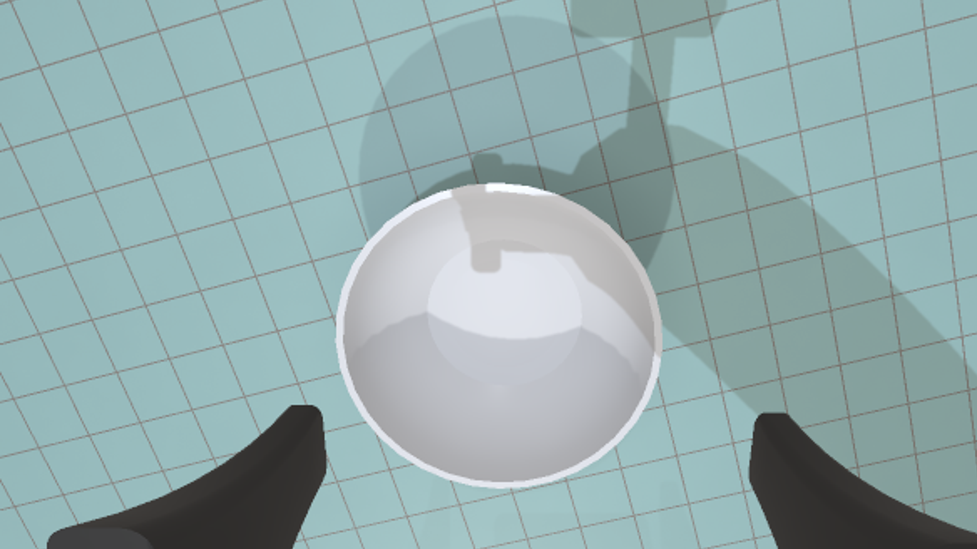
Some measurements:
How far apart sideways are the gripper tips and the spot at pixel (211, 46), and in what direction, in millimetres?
left: 137 mm
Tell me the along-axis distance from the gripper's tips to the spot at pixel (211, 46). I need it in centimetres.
17.7 cm
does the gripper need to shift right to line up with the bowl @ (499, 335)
nope
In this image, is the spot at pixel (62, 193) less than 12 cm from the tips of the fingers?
nope
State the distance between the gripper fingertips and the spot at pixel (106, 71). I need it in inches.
10.4 in
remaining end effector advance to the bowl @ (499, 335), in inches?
6.6 in
